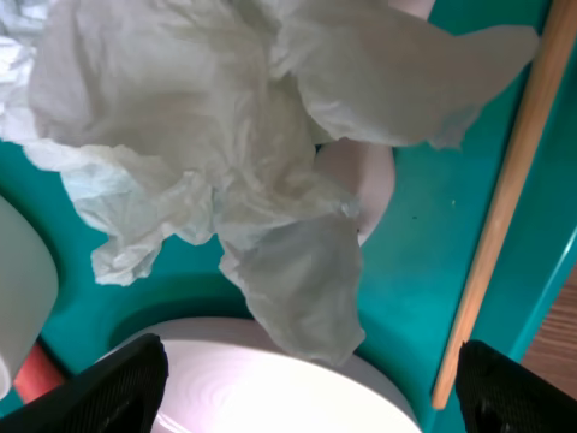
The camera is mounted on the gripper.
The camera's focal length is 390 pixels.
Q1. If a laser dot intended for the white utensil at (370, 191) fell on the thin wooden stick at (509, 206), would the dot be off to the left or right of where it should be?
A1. Right.

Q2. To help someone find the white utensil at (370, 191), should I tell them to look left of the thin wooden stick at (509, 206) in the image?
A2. Yes.

